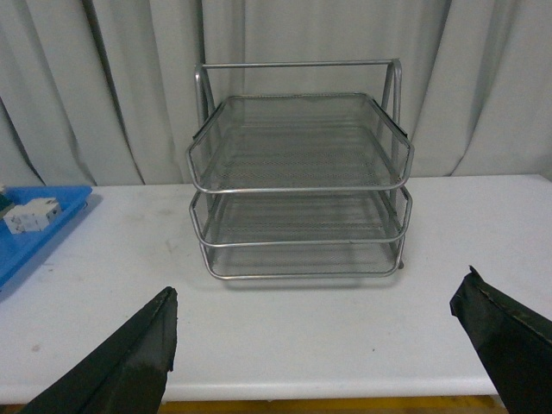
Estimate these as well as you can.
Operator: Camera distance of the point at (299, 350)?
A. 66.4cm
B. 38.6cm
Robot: B
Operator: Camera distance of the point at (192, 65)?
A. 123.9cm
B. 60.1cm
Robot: B
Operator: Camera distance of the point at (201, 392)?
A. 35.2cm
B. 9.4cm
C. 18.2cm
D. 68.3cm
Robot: A
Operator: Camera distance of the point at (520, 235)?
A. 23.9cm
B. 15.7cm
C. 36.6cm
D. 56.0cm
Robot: D
